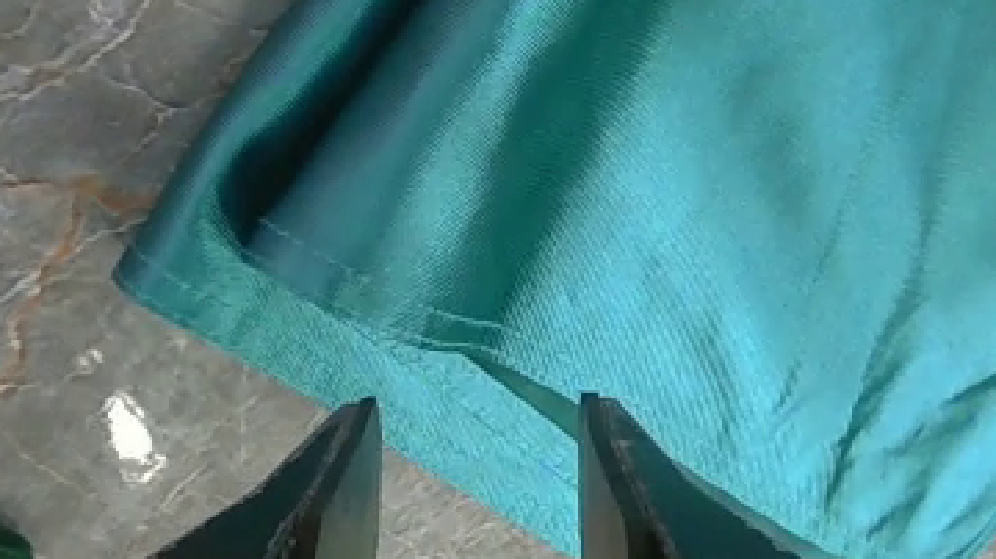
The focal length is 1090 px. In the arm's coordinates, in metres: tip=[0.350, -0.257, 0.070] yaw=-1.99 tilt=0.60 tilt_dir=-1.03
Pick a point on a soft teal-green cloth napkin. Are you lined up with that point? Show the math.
Soft teal-green cloth napkin: pixel (845, 20)
Spot straight below the gripper: (364, 276)
Gap right in the picture ~ 0.103 m
Gap up in the picture ~ 0.039 m
Picture right, in the arm's axes = (cos(yaw), sin(yaw)) = (cos(-1.99), sin(-1.99)) = (-0.407, -0.913)
Picture up, in the arm's axes = (-sin(yaw), cos(yaw)) = (0.913, -0.407)
Move = gap right * picture right + gap up * picture up = 0.103 * (-0.407, -0.913) + 0.039 * (0.913, -0.407) = (-0.006, -0.110) m
Target = tip + move = (0.350, -0.257) + (-0.006, -0.110) = (0.344, -0.367) m
Length of the move = sqrt((-0.006)**2 + (-0.110)**2) = 0.110 m
Lined up (within 0.02 m)? 0.110 >= 0.02, so no
